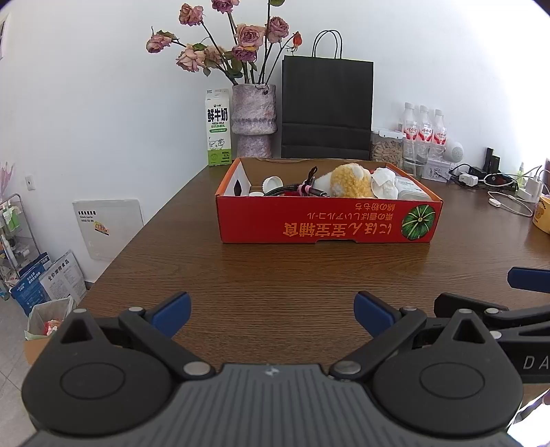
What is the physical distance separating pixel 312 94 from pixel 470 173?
66.8cm

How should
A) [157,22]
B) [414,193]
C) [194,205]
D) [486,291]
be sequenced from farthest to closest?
[157,22] > [194,205] > [414,193] > [486,291]

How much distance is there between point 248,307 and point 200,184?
0.425 m

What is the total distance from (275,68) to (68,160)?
0.982 m

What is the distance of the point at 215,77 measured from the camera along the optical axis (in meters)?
0.716

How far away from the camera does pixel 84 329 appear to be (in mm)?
71

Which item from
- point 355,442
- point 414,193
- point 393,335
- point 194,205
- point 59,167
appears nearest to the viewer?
point 355,442

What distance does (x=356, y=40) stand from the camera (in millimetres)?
618

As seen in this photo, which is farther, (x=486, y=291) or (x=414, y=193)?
(x=414, y=193)

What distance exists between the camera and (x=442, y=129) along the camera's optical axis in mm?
687

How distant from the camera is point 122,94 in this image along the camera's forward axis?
2.429ft

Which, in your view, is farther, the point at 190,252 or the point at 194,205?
the point at 194,205

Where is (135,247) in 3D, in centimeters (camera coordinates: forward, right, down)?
(35.1, -21.0, 2.7)

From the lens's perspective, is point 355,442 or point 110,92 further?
point 110,92

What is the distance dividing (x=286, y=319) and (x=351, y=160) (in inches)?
15.69

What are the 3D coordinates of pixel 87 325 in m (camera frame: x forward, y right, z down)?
(0.068, -0.065, 0.033)

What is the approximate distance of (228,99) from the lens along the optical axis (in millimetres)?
675

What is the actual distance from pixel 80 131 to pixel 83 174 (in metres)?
0.194

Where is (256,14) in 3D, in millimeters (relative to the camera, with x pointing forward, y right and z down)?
(598, -52, -682)

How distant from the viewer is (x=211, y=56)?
597 mm

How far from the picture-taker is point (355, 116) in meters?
0.642

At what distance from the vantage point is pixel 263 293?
0.897 ft

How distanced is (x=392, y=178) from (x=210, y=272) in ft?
0.932
